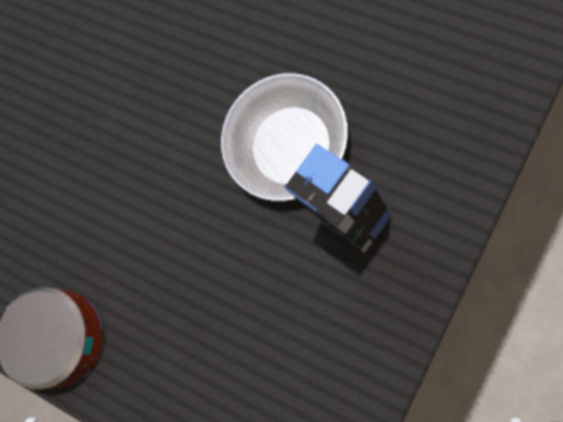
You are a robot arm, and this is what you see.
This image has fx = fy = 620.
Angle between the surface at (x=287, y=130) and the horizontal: 0 degrees
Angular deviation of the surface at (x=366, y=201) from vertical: 0 degrees
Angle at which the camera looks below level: 69 degrees
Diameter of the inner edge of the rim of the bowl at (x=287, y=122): 0.102 m
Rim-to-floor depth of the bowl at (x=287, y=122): 0.023 m
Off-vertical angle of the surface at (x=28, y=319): 90 degrees
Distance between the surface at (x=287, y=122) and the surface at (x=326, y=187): 0.149 m
